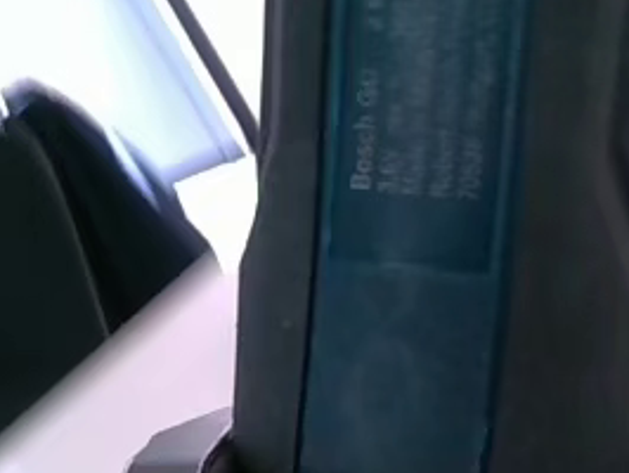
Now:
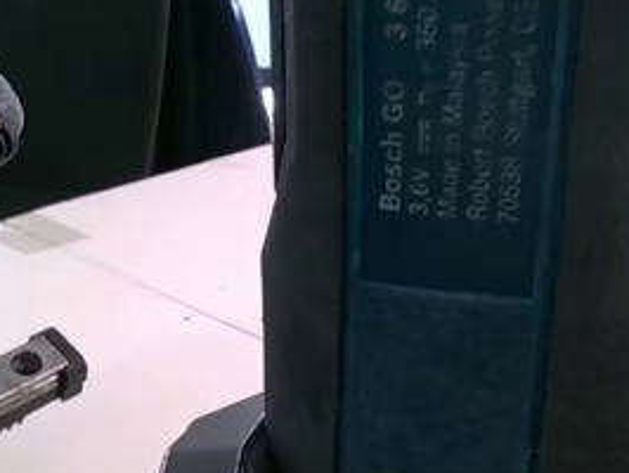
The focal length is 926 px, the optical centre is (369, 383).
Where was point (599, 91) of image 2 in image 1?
on the gripper
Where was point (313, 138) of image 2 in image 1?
on the gripper
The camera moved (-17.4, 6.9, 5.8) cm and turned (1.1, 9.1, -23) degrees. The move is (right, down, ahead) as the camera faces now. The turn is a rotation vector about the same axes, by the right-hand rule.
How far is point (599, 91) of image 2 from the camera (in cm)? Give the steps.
Match in image 1: it moves with the camera, so can't triangulate
Estimated depth ≈ 6.1 cm
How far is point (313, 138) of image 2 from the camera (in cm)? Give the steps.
Match in image 1: it moves with the camera, so can't triangulate
Estimated depth ≈ 6.5 cm
